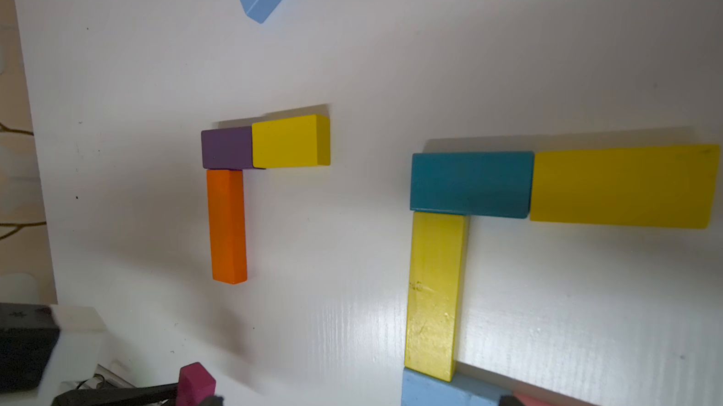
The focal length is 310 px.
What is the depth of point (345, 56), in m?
0.194
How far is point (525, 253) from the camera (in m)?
0.160
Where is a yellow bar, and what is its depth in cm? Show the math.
Pixel: (439, 230)
Edges: (428, 374), (441, 213)
Span in the image = √((441 - 428)² + (374 - 213)²) = 162 px
Physical span ≈ 8.8 cm
Distance = focal length · physical span / span in the image = 310 · 8.8 / 162 = 16.8 cm
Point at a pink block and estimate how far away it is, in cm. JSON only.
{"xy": [197, 383], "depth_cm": 24.6}
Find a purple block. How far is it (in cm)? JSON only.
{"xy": [225, 143], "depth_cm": 24.0}
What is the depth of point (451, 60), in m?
0.165
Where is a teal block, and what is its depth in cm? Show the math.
Pixel: (466, 183)
Edges: (411, 177), (531, 185)
Span in the image = √((531 - 411)² + (185 - 177)²) = 120 px
Physical span ≈ 5.7 cm
Distance = focal length · physical span / span in the image = 310 · 5.7 / 120 = 14.7 cm
